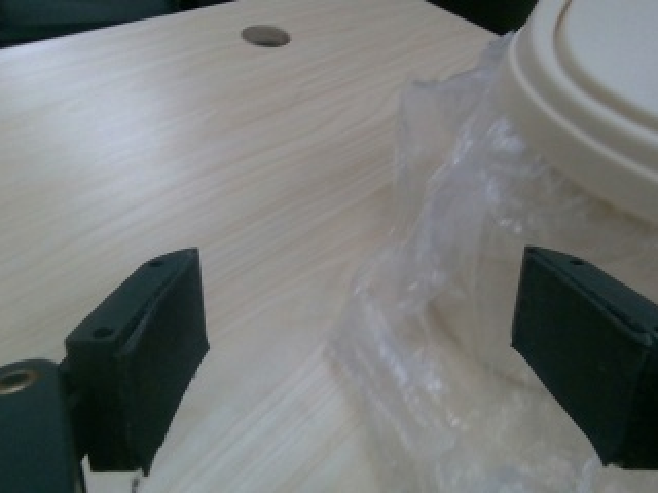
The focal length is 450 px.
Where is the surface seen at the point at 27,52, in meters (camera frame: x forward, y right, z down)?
(0.364, -0.253, -0.163)

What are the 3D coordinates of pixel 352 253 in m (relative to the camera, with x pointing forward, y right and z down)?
(0.268, 0.014, 0.004)

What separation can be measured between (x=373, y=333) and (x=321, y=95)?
236mm

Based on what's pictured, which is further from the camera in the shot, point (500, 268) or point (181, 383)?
point (500, 268)

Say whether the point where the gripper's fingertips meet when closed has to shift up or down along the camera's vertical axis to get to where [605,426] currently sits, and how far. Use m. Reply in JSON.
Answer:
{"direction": "down", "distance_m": 0.022}

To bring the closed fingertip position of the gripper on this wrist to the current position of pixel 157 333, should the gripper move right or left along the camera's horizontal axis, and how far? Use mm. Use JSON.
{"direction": "left", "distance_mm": 35}

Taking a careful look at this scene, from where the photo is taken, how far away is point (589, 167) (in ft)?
0.47

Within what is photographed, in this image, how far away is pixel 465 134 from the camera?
0.21m

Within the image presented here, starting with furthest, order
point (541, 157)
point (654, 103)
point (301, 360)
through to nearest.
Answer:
1. point (301, 360)
2. point (541, 157)
3. point (654, 103)

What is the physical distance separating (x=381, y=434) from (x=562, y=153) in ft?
0.45

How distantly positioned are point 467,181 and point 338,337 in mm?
101

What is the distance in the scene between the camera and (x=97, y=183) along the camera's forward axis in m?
0.28

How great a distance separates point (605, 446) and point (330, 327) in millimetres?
165

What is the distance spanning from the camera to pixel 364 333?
0.23 metres

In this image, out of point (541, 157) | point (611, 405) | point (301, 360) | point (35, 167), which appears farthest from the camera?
point (35, 167)

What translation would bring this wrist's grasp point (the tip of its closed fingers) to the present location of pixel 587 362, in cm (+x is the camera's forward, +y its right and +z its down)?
(-3.5, 3.9, 1.3)

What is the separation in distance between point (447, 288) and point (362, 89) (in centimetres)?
26.6

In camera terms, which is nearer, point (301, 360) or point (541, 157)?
point (541, 157)

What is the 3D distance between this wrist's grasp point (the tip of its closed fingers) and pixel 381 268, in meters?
0.15

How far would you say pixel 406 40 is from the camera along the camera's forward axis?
48.7cm

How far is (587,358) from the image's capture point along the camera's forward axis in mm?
79

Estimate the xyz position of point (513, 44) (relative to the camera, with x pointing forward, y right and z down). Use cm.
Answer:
(17.7, 7.2, -8.0)

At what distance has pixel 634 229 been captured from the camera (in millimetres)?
145

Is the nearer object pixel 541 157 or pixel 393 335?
pixel 541 157

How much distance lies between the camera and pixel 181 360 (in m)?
0.09

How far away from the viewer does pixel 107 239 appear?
0.817 ft

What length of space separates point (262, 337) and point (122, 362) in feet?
0.53
